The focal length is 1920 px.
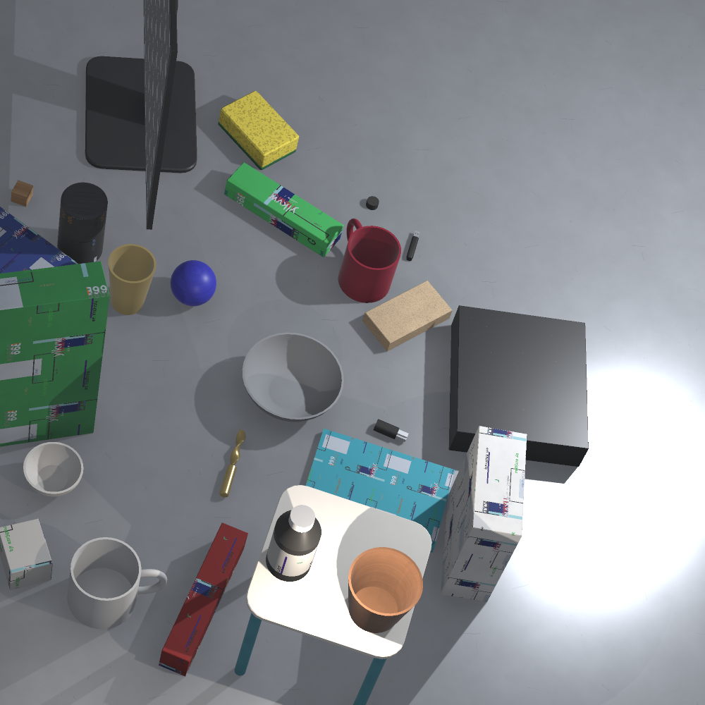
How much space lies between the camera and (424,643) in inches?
100.85

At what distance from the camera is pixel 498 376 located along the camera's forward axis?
2.754m

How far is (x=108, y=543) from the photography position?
2478 millimetres

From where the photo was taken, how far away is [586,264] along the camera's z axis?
116.63 inches

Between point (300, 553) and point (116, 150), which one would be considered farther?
point (116, 150)

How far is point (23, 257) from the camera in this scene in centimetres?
272.7

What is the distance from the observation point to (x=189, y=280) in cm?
274.1

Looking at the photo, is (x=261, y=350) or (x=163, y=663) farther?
(x=261, y=350)

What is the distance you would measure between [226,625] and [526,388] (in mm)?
565

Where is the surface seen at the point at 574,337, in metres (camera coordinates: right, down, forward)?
(0.327, -0.022, 2.815)

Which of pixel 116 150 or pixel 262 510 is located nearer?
pixel 262 510

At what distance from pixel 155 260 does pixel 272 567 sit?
570mm

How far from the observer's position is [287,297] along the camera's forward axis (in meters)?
2.831

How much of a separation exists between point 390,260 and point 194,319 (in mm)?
309

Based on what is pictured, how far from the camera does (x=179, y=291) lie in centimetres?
274.9

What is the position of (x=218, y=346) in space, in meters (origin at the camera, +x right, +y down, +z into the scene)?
(-0.193, -0.009, 2.763)

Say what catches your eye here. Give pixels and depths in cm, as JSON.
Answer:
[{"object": "cup", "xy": [382, 588], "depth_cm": 235.9}, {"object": "bowl", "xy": [292, 376], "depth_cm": 275.1}]

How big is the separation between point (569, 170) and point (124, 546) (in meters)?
1.024
